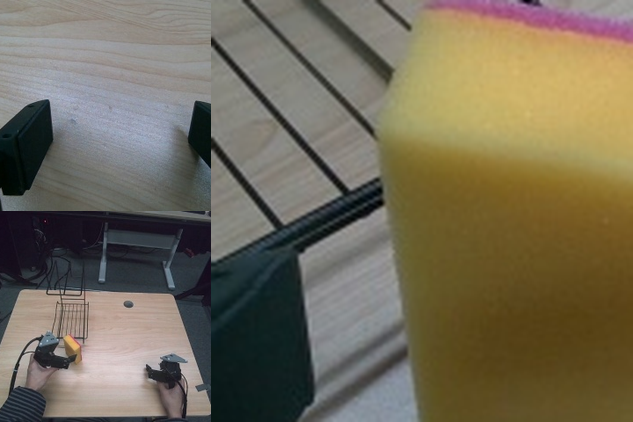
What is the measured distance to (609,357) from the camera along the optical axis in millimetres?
116

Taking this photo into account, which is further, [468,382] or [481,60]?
[468,382]

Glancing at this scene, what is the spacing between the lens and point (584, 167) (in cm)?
8.4

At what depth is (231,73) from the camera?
0.26 metres

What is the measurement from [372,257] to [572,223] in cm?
12.3

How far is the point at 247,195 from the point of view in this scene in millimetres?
226

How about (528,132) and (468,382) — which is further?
(468,382)

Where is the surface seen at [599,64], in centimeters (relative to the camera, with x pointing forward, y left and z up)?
(9.3, -2.5, 2.1)

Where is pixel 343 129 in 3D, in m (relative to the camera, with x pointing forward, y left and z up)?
(0.243, 0.025, 0.027)

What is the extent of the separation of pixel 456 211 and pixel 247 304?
0.03 meters

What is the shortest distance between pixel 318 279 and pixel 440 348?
8.4 cm

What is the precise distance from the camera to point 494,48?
0.10m

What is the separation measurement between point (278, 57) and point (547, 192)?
0.650ft

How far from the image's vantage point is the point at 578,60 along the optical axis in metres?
0.09

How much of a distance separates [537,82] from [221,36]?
0.688 feet

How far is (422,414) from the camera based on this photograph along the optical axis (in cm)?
15.4

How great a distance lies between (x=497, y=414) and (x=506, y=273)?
2.10 inches

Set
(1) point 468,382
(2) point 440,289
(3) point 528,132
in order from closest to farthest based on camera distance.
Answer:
1. (3) point 528,132
2. (2) point 440,289
3. (1) point 468,382

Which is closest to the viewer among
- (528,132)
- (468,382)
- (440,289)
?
(528,132)

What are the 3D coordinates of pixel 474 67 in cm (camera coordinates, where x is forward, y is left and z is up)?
(9.3, -0.8, 1.9)

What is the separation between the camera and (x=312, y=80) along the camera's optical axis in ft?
0.85

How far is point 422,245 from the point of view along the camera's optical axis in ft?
0.34
